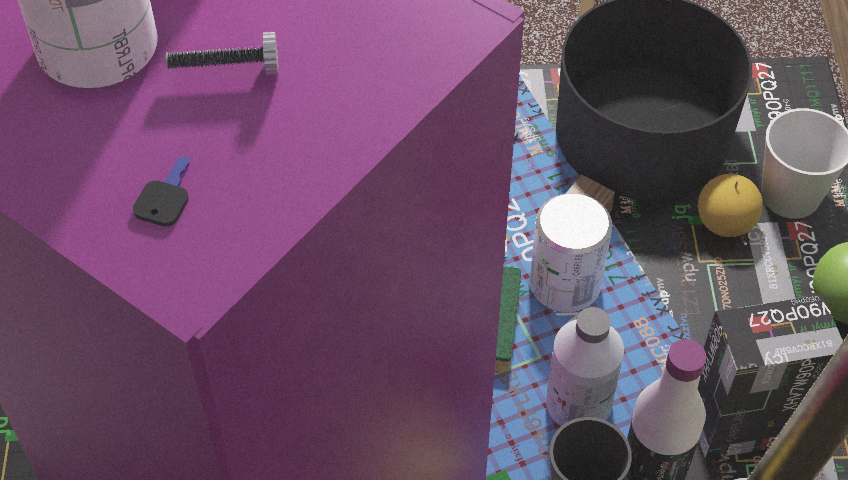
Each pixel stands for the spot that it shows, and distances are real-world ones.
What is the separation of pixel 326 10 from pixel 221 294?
204 millimetres

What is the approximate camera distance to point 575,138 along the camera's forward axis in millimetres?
1480

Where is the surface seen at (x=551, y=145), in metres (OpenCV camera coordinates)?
(0.142, -0.105, 1.540)

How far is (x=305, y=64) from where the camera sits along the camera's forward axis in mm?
786

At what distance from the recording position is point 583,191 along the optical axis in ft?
4.796

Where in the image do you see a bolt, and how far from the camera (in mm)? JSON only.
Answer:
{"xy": [229, 56], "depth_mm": 770}

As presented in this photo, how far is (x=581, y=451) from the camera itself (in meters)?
1.262

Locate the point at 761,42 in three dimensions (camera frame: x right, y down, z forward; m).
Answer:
(0.710, -0.416, 2.918)

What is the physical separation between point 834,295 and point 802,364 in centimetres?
19.1

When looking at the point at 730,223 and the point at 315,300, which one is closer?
the point at 315,300

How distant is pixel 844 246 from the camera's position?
4.507 feet

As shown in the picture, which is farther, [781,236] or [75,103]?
[781,236]

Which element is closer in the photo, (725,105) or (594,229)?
(594,229)

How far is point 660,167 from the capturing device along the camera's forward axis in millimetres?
1447

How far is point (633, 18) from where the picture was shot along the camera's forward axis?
60.68 inches

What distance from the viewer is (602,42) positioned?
61.28 inches

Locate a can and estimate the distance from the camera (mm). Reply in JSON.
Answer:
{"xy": [569, 252], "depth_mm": 1323}

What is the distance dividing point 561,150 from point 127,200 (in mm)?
864

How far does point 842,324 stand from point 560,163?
344mm
